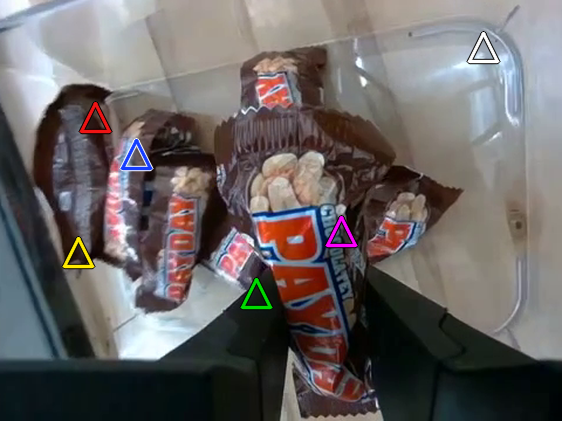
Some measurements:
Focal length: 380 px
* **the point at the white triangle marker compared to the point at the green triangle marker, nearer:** the point at the green triangle marker
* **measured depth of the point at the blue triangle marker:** 18.1 cm
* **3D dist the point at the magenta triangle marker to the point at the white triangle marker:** 12.6 cm
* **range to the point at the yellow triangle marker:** 20.7 cm
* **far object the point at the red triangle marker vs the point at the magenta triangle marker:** the point at the red triangle marker
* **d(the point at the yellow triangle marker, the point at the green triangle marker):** 16.1 cm
